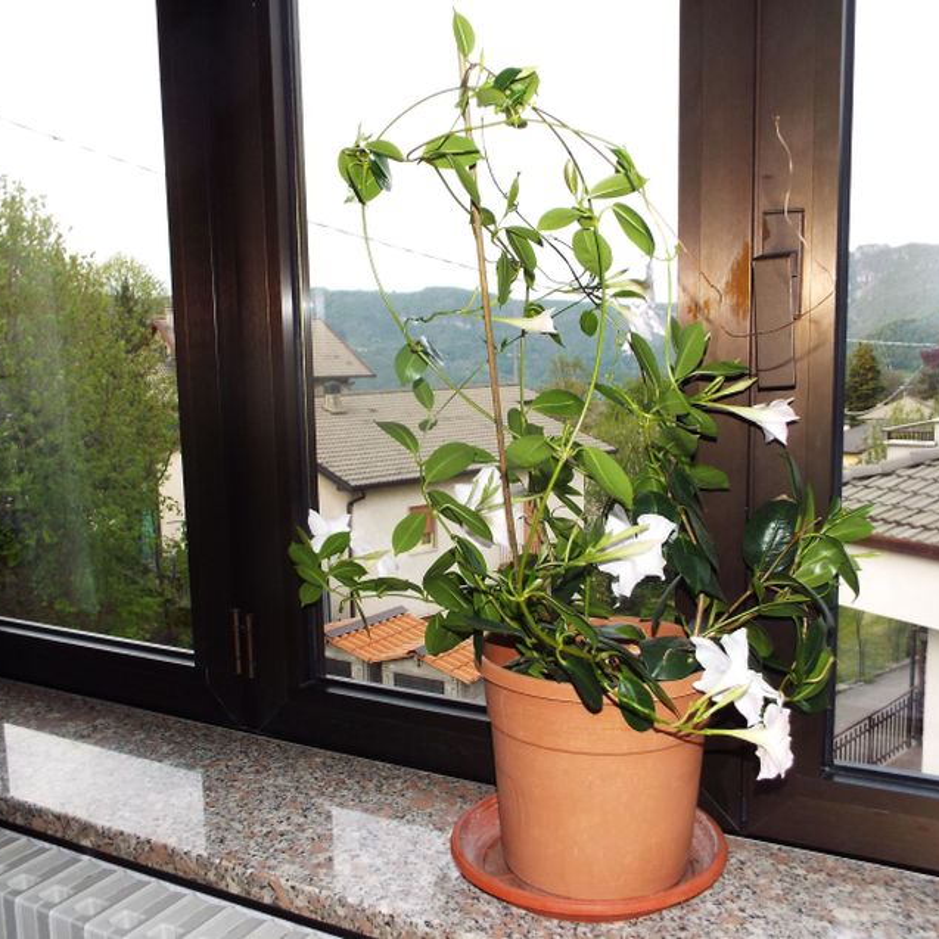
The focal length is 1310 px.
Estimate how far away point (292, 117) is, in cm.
130.9
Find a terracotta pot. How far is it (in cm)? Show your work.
Position in the image: (588, 789)
Edges: (485, 650), (665, 889)
Apparent size = √((665 - 485)² + (889 - 650)²) = 299 px
Actual size ≈ 22.8 cm
Distance = focal length × actual size / apparent size = 1310 × 22.8 / 299 = 99.9 cm
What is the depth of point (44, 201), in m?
1.497
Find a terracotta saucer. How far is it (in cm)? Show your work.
Position in the image: (529, 898)
Edges: (453, 860), (715, 880)
Apparent size = √((715 - 453)² + (880 - 860)²) = 263 px
Actual size ≈ 21.4 cm
Distance = focal length × actual size / apparent size = 1310 × 21.4 / 263 = 106.6 cm
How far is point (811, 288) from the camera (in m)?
1.051
